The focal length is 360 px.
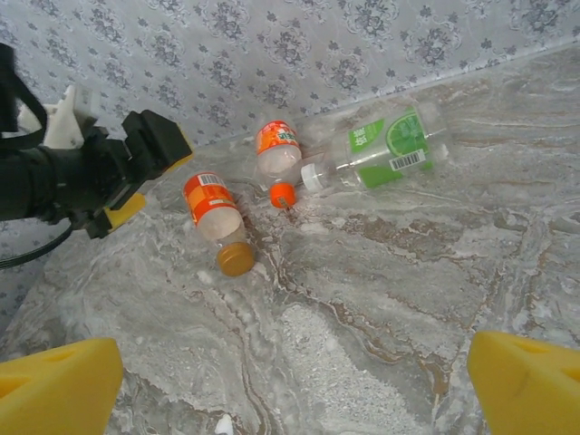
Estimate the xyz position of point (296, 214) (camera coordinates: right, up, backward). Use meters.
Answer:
(0.007, 0.004, -0.438)

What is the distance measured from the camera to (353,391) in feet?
0.966

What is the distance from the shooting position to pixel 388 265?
1.126 feet

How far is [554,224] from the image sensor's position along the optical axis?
291mm

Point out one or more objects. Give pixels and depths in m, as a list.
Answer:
- gold-capped bottle (216, 217): 0.437 m
- green-label bottle (381, 149): 0.357 m

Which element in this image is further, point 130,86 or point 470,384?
point 130,86

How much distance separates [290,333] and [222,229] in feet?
0.519

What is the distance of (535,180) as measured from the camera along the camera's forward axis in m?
0.319

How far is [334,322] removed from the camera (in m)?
0.337

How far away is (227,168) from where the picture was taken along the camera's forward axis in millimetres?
569

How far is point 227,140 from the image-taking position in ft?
2.043

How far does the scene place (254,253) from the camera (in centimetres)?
43.6

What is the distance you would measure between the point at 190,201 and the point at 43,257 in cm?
50.4

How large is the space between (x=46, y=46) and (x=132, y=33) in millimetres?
165

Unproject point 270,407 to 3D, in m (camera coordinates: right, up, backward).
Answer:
(-0.019, -0.173, -0.320)

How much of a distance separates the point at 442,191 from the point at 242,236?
24.0 centimetres

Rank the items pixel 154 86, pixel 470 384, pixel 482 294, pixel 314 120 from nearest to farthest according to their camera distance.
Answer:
pixel 470 384 < pixel 482 294 < pixel 314 120 < pixel 154 86

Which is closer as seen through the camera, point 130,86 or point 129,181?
point 129,181
